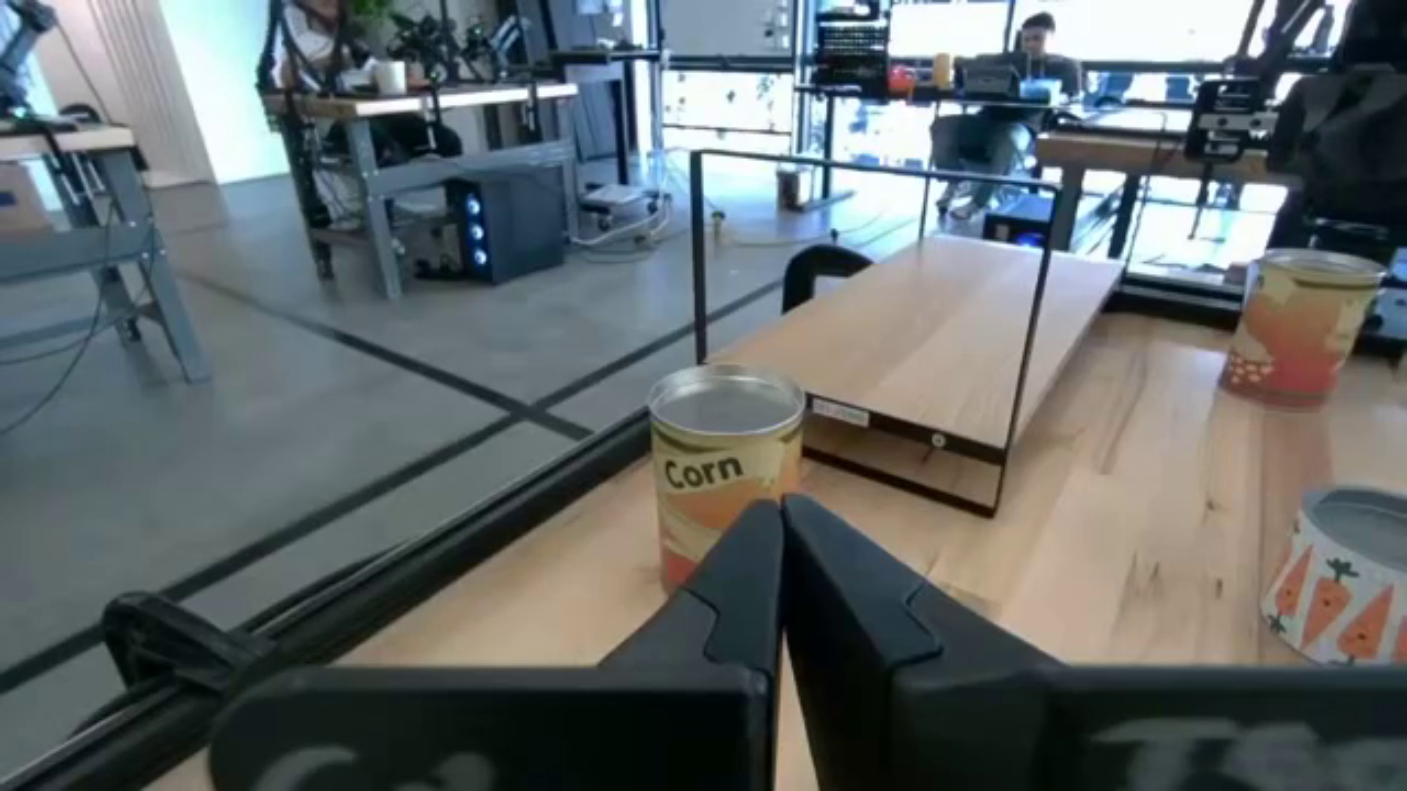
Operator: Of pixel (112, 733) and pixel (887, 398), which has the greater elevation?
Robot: pixel (887, 398)
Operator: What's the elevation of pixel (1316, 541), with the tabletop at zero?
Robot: 54 mm
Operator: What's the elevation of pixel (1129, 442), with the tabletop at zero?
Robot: 0 mm
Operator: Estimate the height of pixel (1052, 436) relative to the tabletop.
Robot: 0 mm
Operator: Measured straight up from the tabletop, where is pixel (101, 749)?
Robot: 20 mm
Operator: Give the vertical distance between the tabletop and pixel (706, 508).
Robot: 64 mm
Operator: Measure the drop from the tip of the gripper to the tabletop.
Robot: 178 mm
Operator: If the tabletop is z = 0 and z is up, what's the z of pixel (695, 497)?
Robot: 69 mm
